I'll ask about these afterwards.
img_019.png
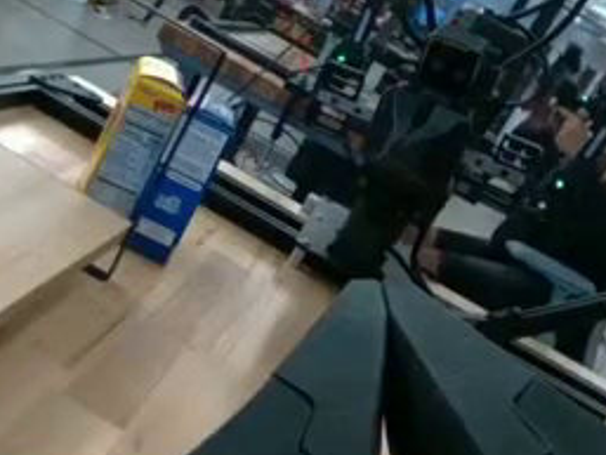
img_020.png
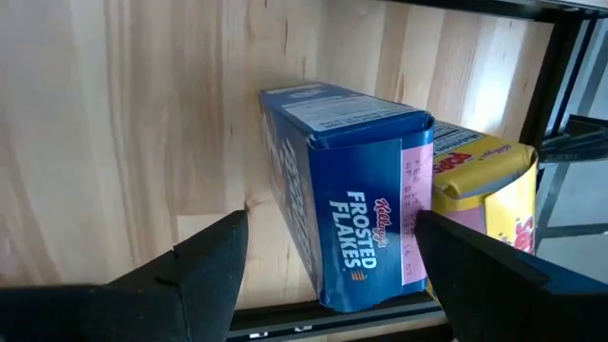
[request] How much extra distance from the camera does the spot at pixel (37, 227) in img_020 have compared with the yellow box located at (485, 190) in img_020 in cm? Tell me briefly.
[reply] Roughly 8.4 cm.
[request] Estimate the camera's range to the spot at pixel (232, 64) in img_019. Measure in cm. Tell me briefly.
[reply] Somewhere near 177.5 cm.
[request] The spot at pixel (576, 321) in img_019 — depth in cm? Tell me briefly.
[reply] 74.8 cm or so.
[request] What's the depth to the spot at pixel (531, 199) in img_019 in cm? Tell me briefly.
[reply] Close to 193.5 cm.
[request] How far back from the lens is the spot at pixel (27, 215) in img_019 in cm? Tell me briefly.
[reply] Maybe 45.7 cm.
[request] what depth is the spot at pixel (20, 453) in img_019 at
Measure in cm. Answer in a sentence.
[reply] Its depth is about 35.8 cm.
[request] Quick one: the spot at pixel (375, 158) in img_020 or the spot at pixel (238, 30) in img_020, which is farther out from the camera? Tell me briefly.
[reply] Looks like the spot at pixel (238, 30) in img_020.
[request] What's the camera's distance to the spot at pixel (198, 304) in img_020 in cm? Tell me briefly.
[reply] 6.6 cm, roughly.
